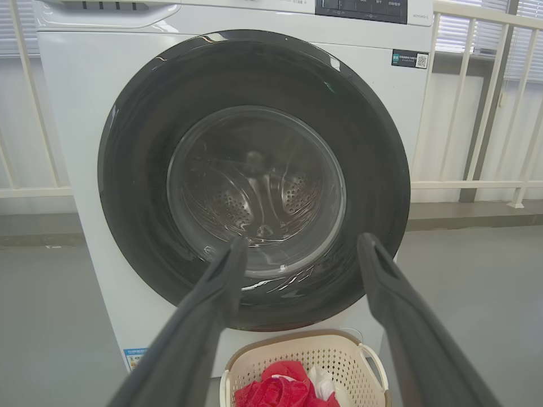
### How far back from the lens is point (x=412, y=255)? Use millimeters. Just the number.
1187

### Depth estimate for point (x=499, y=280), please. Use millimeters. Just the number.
965

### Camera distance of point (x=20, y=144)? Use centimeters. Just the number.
142.6

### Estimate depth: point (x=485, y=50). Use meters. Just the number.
1.341

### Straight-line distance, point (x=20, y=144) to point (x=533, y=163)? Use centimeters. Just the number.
277.9

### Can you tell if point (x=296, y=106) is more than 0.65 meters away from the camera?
Nope

